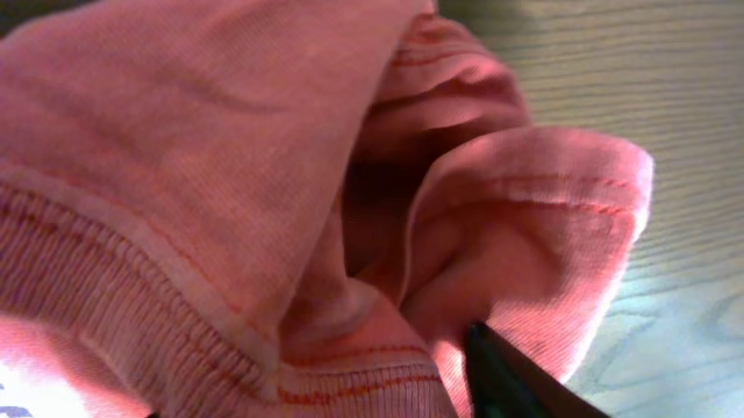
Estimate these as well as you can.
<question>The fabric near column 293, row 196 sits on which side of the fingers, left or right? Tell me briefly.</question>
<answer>Easy: left.</answer>
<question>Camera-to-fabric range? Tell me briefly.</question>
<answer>Around 0.07 m.</answer>
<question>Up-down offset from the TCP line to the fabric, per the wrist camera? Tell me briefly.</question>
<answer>Looks like 0.04 m up.</answer>
